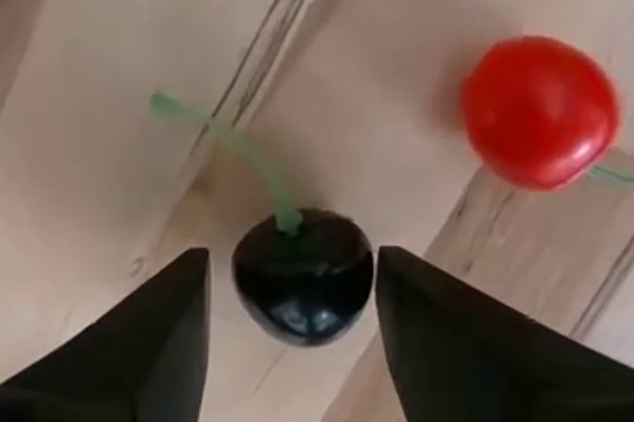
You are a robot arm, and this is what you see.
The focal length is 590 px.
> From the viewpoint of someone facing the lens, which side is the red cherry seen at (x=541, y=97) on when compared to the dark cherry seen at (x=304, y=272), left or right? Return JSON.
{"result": "left"}
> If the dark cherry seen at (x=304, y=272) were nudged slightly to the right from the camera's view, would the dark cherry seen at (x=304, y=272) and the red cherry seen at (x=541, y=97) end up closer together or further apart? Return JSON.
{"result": "closer together"}
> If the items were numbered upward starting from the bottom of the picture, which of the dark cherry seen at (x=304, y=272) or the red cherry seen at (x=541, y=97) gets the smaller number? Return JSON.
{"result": "the dark cherry"}
